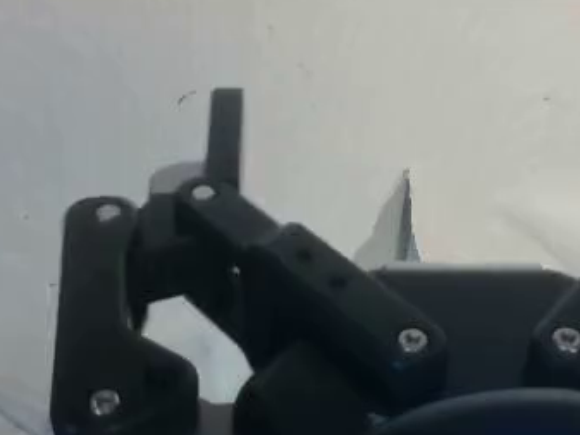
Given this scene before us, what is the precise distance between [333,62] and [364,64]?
1.9cm

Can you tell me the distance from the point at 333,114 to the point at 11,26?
20.6 centimetres

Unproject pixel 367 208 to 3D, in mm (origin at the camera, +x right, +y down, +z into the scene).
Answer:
(55, -6, 739)

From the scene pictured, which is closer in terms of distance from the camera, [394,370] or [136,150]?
[394,370]

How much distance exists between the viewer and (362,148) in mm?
700

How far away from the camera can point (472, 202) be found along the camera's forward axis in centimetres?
73.0

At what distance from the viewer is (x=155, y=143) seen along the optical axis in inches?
27.64

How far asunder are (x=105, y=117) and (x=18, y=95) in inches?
2.22

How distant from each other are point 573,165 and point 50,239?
1.232 feet

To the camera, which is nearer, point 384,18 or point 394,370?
point 394,370

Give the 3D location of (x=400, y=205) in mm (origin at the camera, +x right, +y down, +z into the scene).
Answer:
(78, -9, 738)

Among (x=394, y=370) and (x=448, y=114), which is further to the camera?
(x=448, y=114)

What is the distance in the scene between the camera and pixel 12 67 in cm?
66.1

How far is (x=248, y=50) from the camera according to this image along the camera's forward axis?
64.6 centimetres

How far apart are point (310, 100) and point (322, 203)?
0.093 meters

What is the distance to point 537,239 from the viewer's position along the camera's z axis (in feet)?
2.471

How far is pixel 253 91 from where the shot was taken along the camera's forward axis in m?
0.669

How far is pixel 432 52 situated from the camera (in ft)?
2.106

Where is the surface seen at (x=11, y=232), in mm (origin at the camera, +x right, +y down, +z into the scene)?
(-204, 11, 767)

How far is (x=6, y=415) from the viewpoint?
93.2 centimetres

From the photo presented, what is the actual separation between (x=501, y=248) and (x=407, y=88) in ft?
0.539
